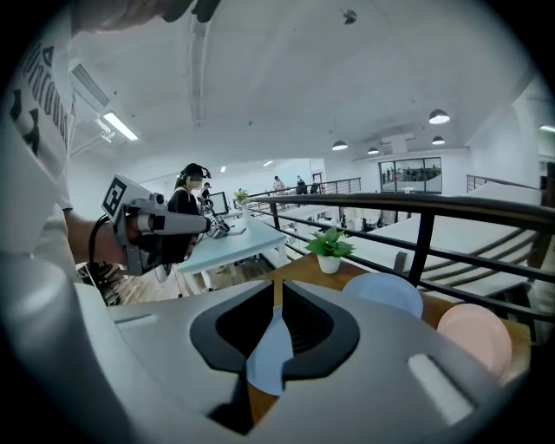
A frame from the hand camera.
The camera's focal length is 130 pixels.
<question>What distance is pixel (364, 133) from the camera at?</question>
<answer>About 4428 millimeters.</answer>
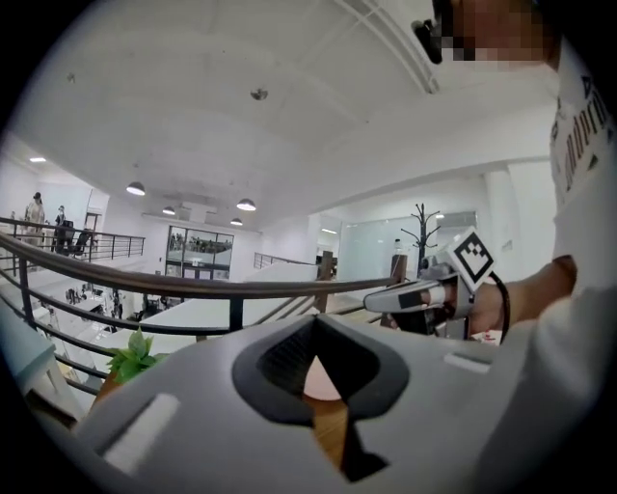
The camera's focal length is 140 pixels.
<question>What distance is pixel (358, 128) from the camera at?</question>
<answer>About 2100 millimeters.</answer>
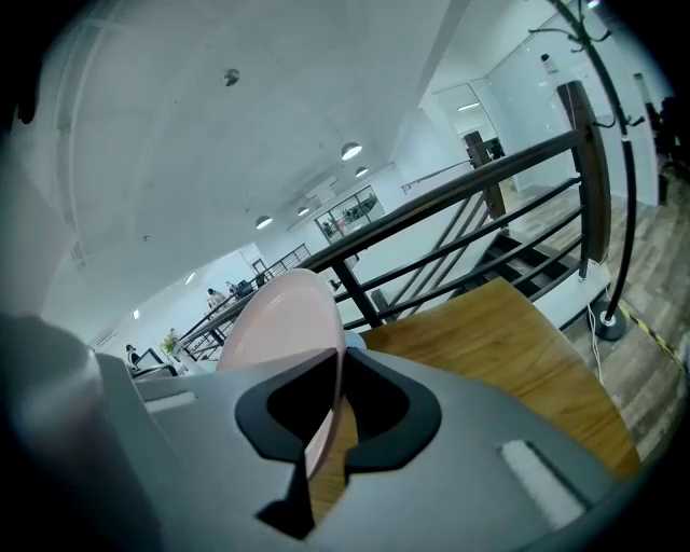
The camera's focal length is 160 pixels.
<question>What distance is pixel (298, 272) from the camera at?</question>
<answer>About 177 millimeters.</answer>
